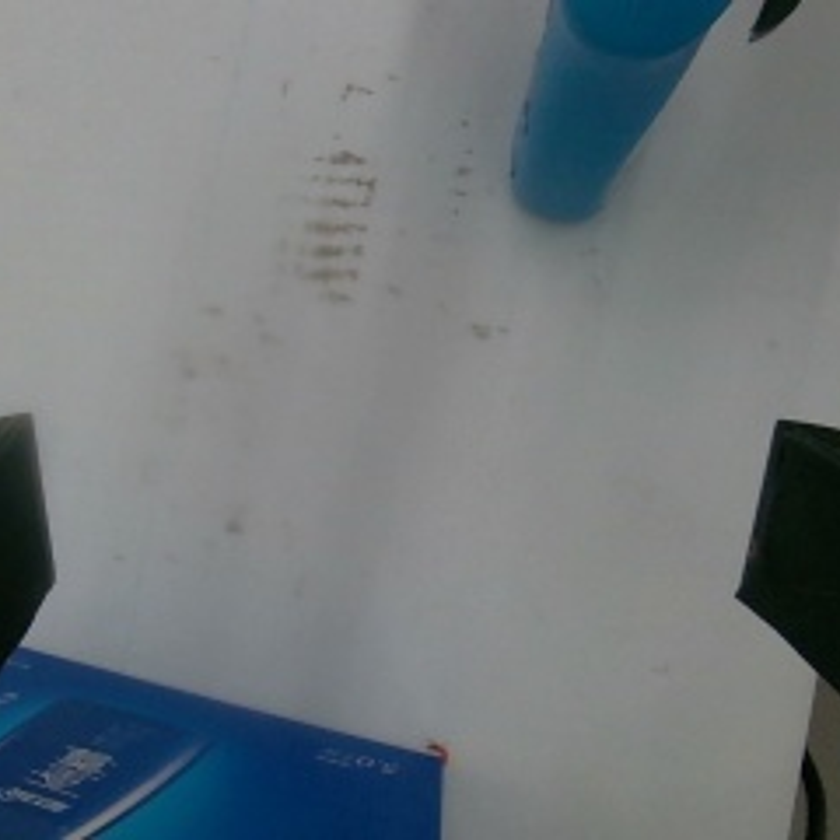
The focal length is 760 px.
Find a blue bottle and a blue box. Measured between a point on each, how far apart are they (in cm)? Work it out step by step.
Blue bottle: pixel (621, 43), depth ≈ 19.8 cm
Blue box: pixel (103, 757), depth ≈ 26.7 cm
Gap across the image ≈ 26.9 cm
Depth gap = 26.7 − 19.8 = 6.9 cm
Total distance = √(gap across the image² + depth gap²) = √(26.9² + 6.9²) = 27.8 cm
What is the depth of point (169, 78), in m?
0.372
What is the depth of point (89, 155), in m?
0.376
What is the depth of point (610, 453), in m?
0.328
